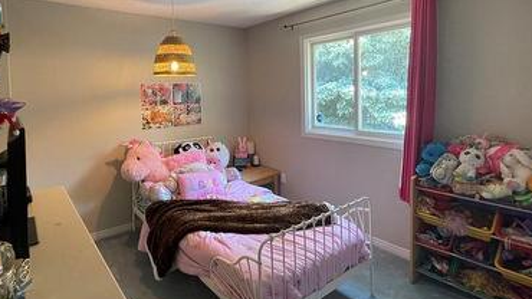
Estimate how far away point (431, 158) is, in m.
2.277
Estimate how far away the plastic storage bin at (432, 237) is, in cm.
226.6
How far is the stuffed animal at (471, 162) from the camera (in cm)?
203.9
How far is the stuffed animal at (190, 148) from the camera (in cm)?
353.9
